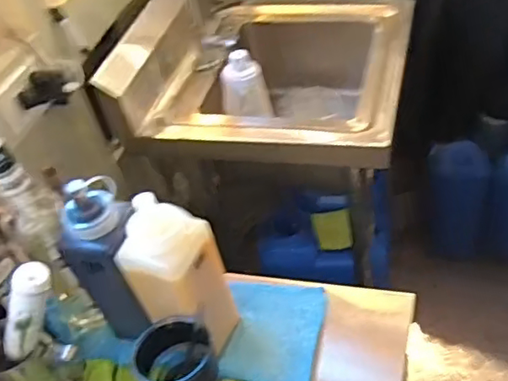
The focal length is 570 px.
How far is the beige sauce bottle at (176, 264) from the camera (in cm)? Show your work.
Endpoints: (114, 257), (238, 320)
Actual span ≈ 15.8 cm
Apparent span = √((238 - 114)² + (320 - 257)²) = 139 px
Distance = focal length · actual span / apparent span = 570 · 15.8 / 139 = 64.8 cm
